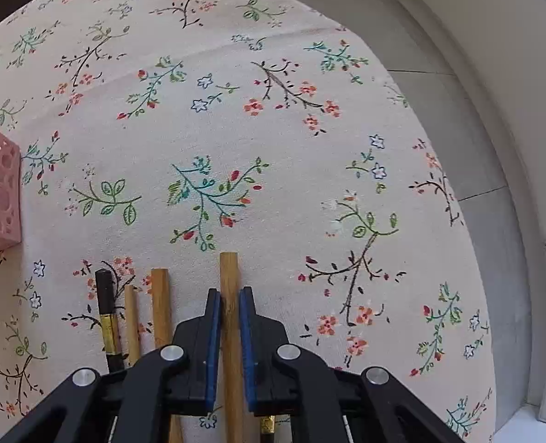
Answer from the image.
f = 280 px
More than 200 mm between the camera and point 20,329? Nope.
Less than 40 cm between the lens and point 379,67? Yep.
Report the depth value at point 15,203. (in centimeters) The range from the camera to point 15,203 is 11.4 cm.
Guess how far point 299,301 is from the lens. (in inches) Point 299,301 is at a depth of 5.1 in.
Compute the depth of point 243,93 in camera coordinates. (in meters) From the lens, point 243,93 is about 0.149 m away.
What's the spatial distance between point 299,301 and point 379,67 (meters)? The estimated distance from point 379,67 to point 299,301 is 0.162 m.
